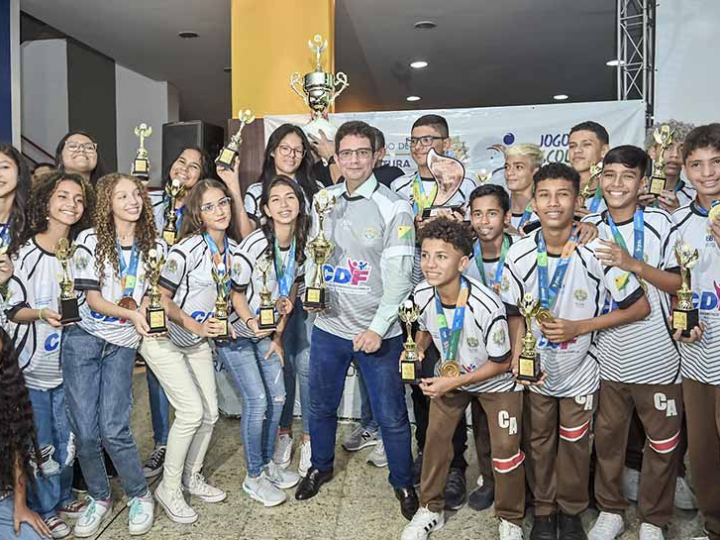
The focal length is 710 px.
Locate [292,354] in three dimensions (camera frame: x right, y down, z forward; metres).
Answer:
(-0.37, 0.46, 3.88)

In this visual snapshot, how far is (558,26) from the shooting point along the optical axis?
806cm

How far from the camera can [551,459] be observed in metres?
3.09

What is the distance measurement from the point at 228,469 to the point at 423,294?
5.34 feet

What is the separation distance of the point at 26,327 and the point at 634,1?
5.11m

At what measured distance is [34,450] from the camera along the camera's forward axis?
2.98m

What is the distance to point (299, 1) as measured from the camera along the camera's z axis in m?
6.31

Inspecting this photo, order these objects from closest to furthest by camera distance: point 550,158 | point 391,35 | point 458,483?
point 458,483, point 550,158, point 391,35

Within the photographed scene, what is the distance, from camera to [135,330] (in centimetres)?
317

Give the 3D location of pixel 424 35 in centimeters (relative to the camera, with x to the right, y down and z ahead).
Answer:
(76, -278, 840)

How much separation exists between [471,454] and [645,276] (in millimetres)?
1765

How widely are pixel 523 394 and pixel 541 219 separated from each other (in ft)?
2.53

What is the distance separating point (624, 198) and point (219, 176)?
2186 mm

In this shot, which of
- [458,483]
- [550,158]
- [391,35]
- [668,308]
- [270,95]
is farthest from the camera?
[391,35]

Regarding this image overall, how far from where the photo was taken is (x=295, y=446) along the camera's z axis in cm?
417

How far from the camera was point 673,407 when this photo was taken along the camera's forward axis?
2939mm

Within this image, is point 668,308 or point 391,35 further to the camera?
point 391,35

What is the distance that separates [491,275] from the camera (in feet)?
10.8

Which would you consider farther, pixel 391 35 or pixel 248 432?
pixel 391 35

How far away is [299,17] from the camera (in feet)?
20.7

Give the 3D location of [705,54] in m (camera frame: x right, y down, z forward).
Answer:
(2.58, -1.60, 5.36)

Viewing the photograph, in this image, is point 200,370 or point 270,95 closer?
point 200,370

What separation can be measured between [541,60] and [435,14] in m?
2.68
